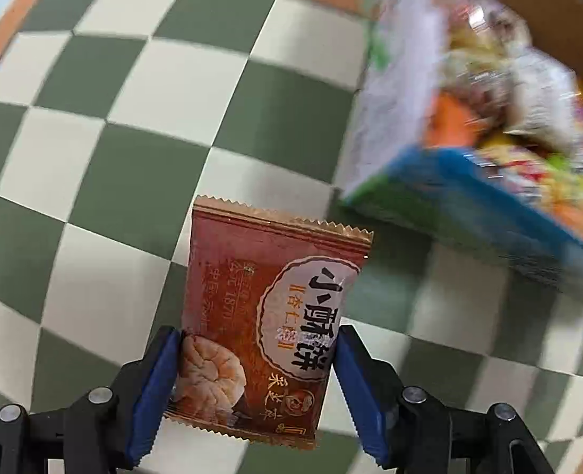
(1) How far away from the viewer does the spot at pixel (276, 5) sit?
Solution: 22.2 centimetres.
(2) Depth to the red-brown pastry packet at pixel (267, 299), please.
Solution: 10.8 centimetres.
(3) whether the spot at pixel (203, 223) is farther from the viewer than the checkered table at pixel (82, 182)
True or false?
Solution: False.
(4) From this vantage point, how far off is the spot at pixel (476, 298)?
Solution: 20.6 centimetres.
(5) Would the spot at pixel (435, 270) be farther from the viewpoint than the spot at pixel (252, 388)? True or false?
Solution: True.
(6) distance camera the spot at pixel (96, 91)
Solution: 18.8 centimetres.
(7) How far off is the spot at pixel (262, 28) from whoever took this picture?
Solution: 21.6 centimetres.
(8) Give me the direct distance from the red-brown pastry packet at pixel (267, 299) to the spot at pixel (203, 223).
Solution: 3.4 centimetres.
